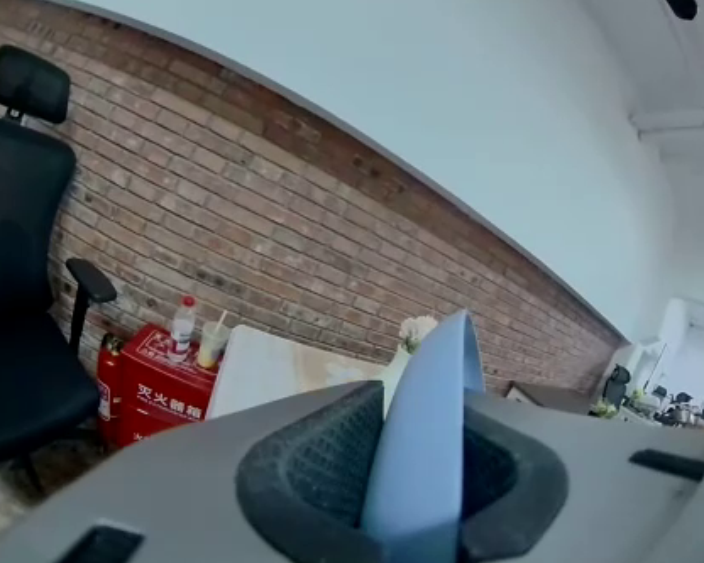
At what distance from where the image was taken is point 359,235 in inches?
38.02

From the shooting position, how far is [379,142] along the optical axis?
29.02 inches

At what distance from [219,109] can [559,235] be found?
157.9cm

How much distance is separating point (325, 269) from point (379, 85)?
26.35 inches

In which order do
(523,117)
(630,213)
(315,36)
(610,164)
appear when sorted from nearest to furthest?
(315,36) < (523,117) < (610,164) < (630,213)

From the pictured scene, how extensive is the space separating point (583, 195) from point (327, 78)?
1364 millimetres

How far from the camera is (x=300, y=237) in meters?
0.919

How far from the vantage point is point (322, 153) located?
847 millimetres

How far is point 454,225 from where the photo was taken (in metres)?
1.049

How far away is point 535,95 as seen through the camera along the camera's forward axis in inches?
29.63

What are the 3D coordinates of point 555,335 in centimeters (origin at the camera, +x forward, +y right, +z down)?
(151.4, 147.8, 43.4)

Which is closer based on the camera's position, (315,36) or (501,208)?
(315,36)

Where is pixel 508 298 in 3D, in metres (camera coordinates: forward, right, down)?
(1.263, 0.867, 0.108)

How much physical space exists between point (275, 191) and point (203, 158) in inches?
10.78

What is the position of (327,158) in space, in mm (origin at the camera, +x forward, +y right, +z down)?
(856, -97, -438)

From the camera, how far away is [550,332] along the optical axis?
4.866 feet

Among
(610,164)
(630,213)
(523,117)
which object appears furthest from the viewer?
(630,213)

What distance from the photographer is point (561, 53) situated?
2.274 ft

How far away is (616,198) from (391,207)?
1543 millimetres

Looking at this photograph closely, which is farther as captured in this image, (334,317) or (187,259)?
(334,317)

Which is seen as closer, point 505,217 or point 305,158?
point 305,158

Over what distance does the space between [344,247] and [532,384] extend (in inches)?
69.41

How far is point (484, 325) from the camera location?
126.9 centimetres
